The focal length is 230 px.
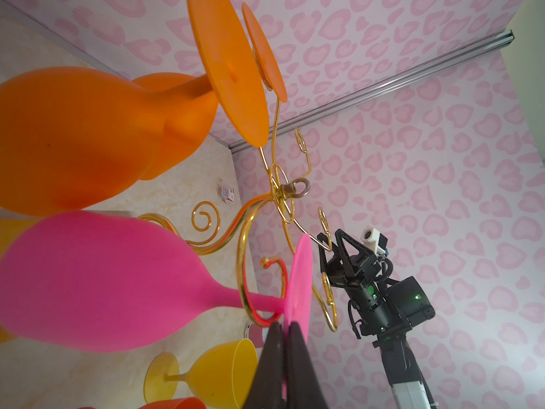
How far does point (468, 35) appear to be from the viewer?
637 mm

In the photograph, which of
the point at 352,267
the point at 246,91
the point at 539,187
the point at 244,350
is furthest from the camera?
the point at 539,187

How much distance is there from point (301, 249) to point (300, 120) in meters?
0.803

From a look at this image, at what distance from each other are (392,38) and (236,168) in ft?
2.127

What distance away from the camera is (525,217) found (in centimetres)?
63.0

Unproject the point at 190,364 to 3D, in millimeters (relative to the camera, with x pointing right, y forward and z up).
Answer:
(-164, 469, -302)

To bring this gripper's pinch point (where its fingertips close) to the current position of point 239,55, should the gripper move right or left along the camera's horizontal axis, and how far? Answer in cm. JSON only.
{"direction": "left", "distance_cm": 2.1}

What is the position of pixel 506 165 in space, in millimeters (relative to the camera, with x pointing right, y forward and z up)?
(703, 651, 109)

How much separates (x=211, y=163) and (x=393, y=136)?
24.09 inches

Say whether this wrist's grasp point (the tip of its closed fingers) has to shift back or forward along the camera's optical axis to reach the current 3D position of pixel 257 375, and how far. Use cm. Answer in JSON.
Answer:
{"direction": "back", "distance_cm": 2.7}

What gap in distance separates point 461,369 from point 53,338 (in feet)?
3.080

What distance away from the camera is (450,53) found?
0.689 m

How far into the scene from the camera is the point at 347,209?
2.615 feet

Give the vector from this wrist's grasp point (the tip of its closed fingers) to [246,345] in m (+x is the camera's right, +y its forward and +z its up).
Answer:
(-0.045, 0.284, -0.166)

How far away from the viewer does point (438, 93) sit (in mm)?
718

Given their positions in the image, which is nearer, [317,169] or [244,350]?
[244,350]

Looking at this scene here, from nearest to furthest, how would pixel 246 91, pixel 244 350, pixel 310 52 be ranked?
pixel 246 91
pixel 244 350
pixel 310 52

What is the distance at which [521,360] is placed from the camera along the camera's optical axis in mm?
603

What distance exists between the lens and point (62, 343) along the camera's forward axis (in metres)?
0.118

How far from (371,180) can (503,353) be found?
59.1 centimetres

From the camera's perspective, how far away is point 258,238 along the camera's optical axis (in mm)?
896

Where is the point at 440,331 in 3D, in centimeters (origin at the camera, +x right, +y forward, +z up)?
(51.8, 67.5, -36.5)

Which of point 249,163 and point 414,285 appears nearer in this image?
point 414,285

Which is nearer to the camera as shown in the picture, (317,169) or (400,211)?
(400,211)

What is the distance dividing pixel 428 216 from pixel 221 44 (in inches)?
31.85

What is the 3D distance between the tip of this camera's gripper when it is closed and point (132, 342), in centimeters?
7.7

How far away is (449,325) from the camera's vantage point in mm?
668
